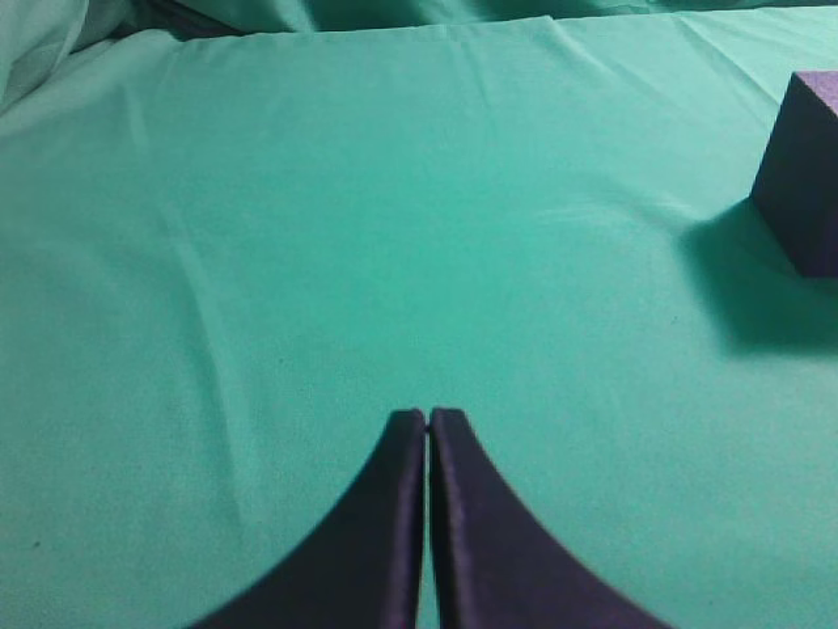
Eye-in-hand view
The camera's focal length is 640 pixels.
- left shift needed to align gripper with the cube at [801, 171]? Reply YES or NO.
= NO
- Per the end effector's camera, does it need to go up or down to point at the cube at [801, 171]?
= up
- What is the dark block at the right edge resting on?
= a green cloth
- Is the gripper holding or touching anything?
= No, the gripper doesn't appear to be holding anything.
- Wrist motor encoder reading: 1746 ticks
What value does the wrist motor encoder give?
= 1746 ticks
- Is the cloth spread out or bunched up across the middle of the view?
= It is spread out mostly flat, with a few soft creases.
